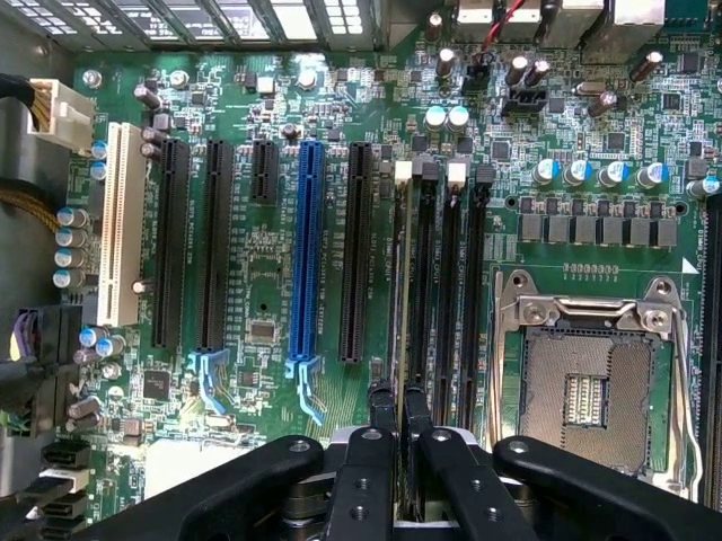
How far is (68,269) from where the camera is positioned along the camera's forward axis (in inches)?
7.65

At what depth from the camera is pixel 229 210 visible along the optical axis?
0.193 metres

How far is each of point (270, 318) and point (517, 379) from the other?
106 millimetres

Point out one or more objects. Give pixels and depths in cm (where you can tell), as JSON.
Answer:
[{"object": "open processor socket", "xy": [587, 389], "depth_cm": 17.7}, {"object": "ram", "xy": [397, 327]}]

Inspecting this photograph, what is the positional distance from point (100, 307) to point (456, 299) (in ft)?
0.484

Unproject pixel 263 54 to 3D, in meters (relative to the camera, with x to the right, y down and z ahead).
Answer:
(-0.043, -0.097, 0.194)

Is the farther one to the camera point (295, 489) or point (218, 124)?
point (218, 124)

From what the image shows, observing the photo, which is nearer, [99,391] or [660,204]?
[660,204]

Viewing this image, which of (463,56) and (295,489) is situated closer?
(295,489)

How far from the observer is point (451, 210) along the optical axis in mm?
181

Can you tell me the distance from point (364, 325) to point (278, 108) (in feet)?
0.332

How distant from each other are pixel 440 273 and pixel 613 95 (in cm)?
9.5

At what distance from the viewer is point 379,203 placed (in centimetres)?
18.8

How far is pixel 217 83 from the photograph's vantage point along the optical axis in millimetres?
196

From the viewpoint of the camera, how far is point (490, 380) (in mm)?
181

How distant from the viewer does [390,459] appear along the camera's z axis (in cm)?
9.9

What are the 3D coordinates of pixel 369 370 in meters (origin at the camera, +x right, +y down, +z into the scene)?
(0.004, 0.040, 0.188)

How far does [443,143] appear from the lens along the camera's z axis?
186mm
